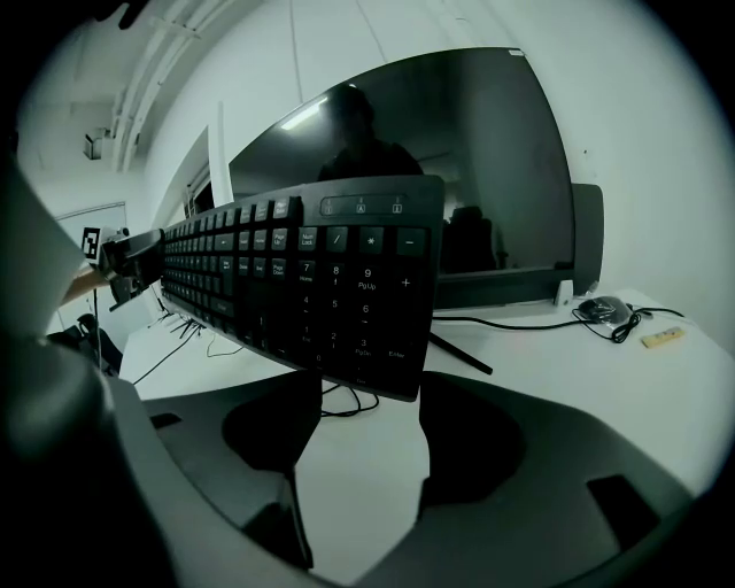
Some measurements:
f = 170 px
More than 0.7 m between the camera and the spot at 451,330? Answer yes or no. no
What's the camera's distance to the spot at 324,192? 0.091 m
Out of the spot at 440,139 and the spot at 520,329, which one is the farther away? the spot at 520,329
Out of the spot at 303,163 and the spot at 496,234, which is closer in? the spot at 496,234
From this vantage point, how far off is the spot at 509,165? 0.158 m
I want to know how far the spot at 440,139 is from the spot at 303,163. 0.219 m
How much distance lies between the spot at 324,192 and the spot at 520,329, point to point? 0.356 m
